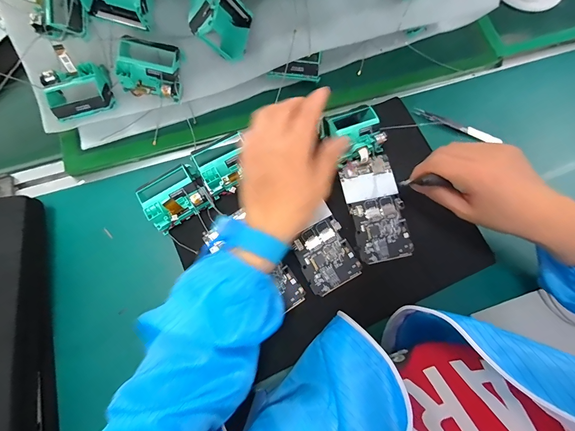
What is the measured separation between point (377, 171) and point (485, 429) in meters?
0.273

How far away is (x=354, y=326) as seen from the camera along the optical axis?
0.267m

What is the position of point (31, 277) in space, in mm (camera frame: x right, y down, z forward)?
(-270, 65, 330)

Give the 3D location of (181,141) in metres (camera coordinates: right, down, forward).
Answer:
(-0.137, -0.095, 0.402)

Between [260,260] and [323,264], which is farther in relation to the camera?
[323,264]

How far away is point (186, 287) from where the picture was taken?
0.251 meters

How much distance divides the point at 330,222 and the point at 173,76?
255mm

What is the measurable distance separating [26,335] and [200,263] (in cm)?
21.2

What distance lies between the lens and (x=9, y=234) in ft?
1.077

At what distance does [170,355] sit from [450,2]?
0.547 metres

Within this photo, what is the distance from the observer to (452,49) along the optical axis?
0.446 meters

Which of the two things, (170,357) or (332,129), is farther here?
(332,129)

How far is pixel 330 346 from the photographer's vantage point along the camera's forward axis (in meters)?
0.267

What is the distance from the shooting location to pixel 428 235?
1.236 ft

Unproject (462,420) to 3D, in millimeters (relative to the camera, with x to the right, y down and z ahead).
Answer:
(122, 143, 217)

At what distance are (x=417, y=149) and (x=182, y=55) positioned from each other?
1.079ft

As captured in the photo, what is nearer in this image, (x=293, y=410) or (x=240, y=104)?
(x=293, y=410)

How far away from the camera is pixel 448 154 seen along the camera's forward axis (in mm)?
303

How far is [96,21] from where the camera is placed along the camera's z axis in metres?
0.366

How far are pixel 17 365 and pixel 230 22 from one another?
1.409 feet

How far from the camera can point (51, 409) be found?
33.1cm
